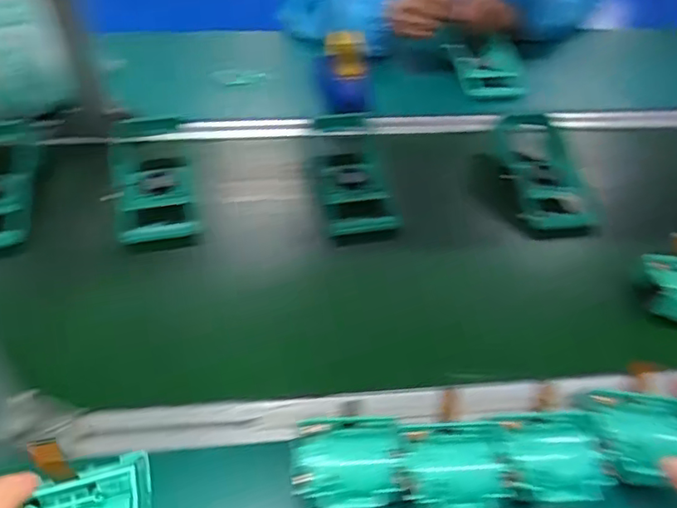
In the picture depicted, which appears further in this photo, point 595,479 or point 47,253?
point 47,253

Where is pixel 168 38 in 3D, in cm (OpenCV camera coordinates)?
(-27.9, -35.3, 94.0)

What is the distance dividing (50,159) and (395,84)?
0.530 metres

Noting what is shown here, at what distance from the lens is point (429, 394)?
16.92 inches

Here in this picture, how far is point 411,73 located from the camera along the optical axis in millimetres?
921

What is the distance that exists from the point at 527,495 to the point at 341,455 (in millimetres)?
132

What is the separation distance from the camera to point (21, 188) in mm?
639

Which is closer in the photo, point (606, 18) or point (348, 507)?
point (348, 507)

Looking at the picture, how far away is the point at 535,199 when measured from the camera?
67.6 cm

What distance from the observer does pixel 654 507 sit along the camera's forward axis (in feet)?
1.367

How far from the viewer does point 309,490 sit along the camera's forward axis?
383 mm

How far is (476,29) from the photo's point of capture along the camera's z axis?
90.1 centimetres

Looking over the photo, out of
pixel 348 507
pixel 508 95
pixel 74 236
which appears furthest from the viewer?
pixel 508 95

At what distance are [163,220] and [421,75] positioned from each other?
0.498 metres

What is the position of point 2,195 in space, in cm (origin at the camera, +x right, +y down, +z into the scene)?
(-37.4, -6.5, 63.9)

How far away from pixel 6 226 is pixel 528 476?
1.851 ft

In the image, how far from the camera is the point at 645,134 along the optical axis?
1.328 metres

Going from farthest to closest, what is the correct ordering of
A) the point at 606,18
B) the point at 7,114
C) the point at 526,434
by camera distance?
the point at 606,18 > the point at 7,114 > the point at 526,434

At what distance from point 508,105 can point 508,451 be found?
0.601 metres

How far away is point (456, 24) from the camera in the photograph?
89.3 cm

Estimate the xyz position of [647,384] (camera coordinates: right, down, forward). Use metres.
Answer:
(0.250, 0.106, 0.464)

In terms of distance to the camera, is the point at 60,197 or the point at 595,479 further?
the point at 60,197

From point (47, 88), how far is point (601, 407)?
69.9 cm
